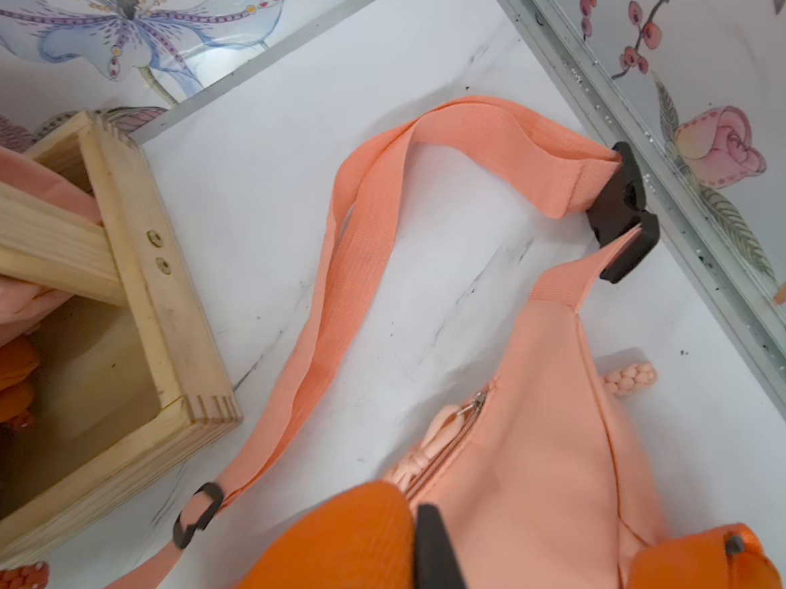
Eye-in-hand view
gripper translation to the strap at pixel (x=558, y=167) - right: 8 cm / up: 3 cm / forward: 19 cm
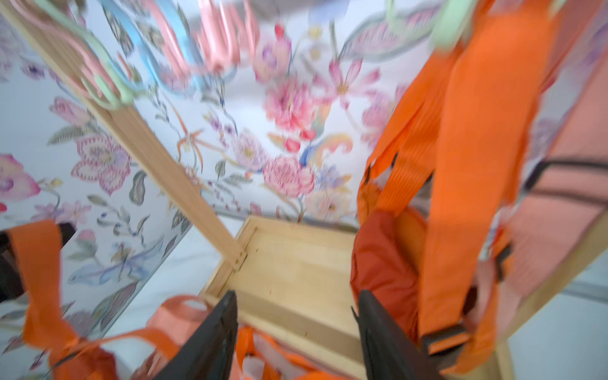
gripper translation to the orange woven strap at pixel (x=499, y=69) - right: 10 cm / up: 9 cm / forward: 6 cm
